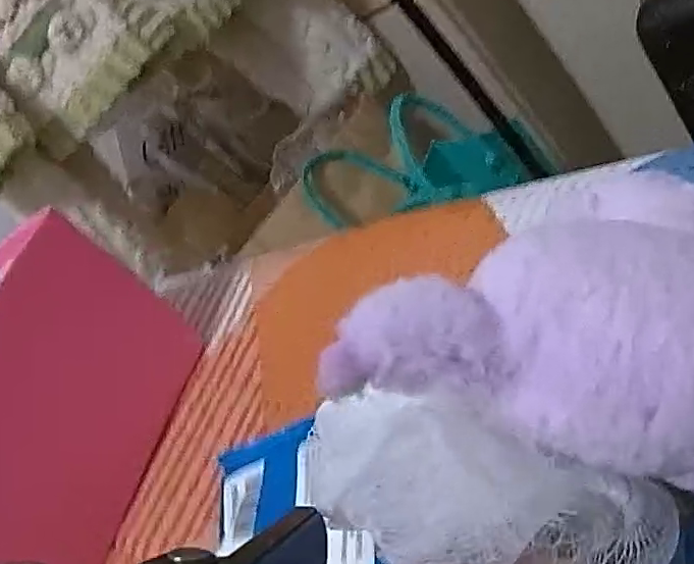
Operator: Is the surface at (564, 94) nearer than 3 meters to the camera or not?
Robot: yes
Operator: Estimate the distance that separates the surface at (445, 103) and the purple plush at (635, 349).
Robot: 1.19 meters
